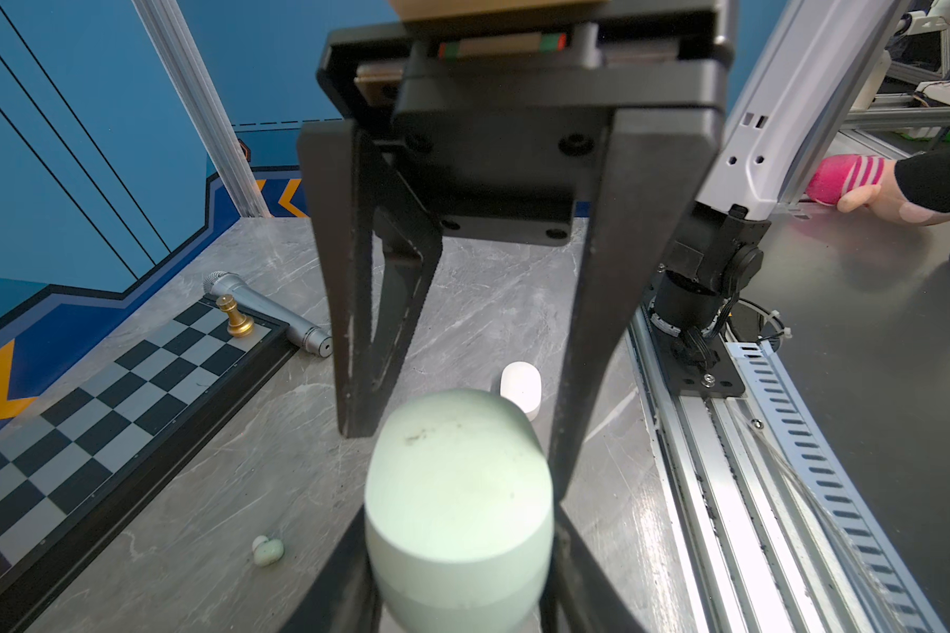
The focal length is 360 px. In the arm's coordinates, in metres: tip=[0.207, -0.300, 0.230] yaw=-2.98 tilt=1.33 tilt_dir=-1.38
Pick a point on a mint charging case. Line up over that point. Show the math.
Mint charging case: pixel (454, 493)
Spot straight below the gripper: (457, 514)
Gap right in the image ≈ 0.001 m
Gap up in the image ≈ -0.006 m (as if seen from straight overhead; perspective puts the point's pixel above the landing spot)
Image right, in the arm's axes = (cos(yaw), sin(yaw)) = (cos(-2.98), sin(-2.98)) = (-0.987, -0.161)
Image up, in the arm's axes = (-sin(yaw), cos(yaw)) = (0.161, -0.987)
Move = gap right × image right + gap up × image up = 0.001 × (-0.987, -0.161) + (-0.006) × (0.161, -0.987) = (-0.002, 0.006) m
Goal = tip + move = (0.207, -0.300) + (-0.002, 0.006) = (0.205, -0.294) m
Length of the move = √((-0.002)² + 0.006²) = 0.006 m
Lined up before the move (within 0.02 m)? 0.006 < 0.02, so yes
